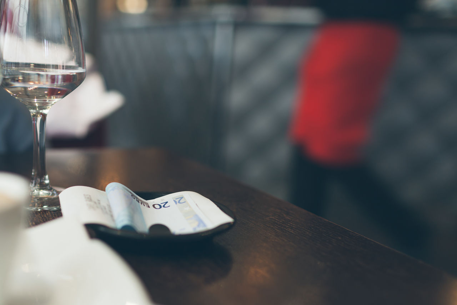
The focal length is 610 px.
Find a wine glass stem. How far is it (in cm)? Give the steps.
Position in the image: (39, 151)
Edges: (39, 109), (40, 189)
Span in the image = √((40 - 39)² + (189 - 109)²) = 80 px
Real span ≈ 9.3 cm
Distance from the camera = focal length · real span / span in the image = 610 · 9.3 / 80 = 70.9 cm
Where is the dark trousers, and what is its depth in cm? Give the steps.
Position in the image: (361, 195)
Edges: (292, 165), (428, 233)
Span in the image = √((428 - 292)² + (233 - 165)²) = 152 px
Real span ≈ 42.0 cm
Distance from the camera = focal length · real span / span in the image = 610 · 42.0 / 152 = 168.6 cm
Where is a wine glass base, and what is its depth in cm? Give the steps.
Position in the image: (45, 200)
Edges: (25, 206), (64, 189)
Span in the image = √((64 - 25)² + (206 - 189)²) = 43 px
Real span ≈ 5.0 cm
Distance from the camera = focal length · real span / span in the image = 610 · 5.0 / 43 = 70.9 cm
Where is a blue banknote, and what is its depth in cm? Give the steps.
Position in the image: (126, 208)
Edges: (111, 183), (141, 232)
Span in the image = √((141 - 111)² + (232 - 183)²) = 57 px
Real span ≈ 6.2 cm
Distance from the camera = focal length · real span / span in the image = 610 · 6.2 / 57 = 66.4 cm
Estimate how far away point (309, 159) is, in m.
1.553
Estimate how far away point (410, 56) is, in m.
1.650
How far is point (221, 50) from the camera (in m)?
1.940
